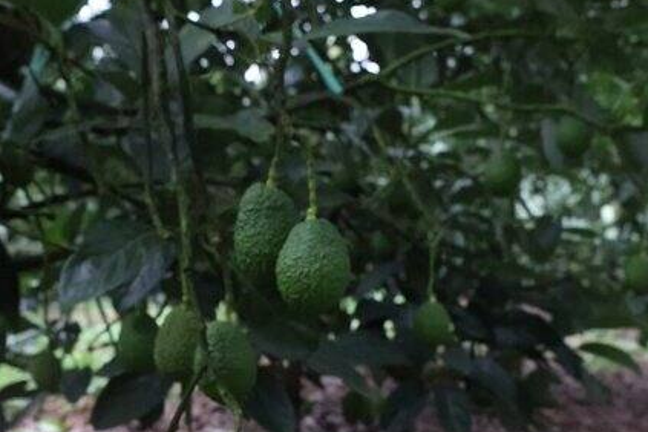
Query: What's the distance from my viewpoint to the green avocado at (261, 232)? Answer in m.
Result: 1.150 meters.
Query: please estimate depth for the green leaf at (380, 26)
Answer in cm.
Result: 131.6 centimeters.
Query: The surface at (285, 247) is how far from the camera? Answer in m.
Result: 1.127 meters.
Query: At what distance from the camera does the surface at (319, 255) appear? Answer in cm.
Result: 111.8 centimeters.
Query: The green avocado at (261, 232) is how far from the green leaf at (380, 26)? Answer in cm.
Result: 29.1 centimeters.
